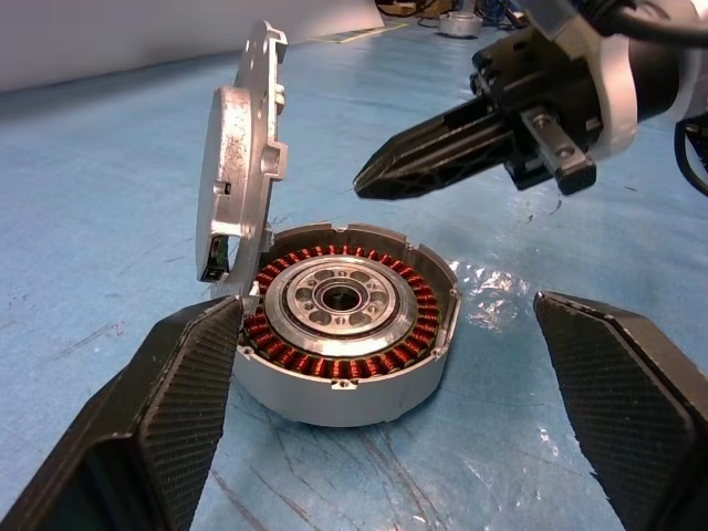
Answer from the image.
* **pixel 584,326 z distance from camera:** 8 cm
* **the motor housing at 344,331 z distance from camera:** 15 cm
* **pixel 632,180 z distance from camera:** 35 cm
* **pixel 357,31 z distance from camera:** 97 cm
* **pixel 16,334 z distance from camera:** 18 cm
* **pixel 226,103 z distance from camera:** 12 cm
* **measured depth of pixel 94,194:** 29 cm
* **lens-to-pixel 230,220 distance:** 13 cm
